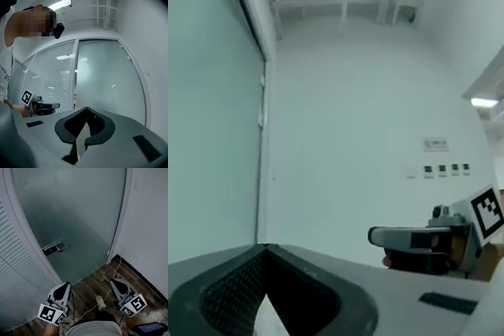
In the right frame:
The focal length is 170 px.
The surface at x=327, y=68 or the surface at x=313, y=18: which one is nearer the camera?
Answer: The surface at x=327, y=68.
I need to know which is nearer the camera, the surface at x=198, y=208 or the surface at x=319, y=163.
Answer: The surface at x=198, y=208.
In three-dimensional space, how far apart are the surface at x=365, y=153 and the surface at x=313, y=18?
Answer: 6.1 feet.
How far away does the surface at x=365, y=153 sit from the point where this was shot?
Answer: 4.4 feet.
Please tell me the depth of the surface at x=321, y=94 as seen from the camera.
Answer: 4.7 feet.
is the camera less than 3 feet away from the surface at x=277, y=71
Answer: No.
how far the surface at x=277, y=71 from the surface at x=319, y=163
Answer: 3.3 feet.
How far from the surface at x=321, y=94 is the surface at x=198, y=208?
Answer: 4.3 feet.
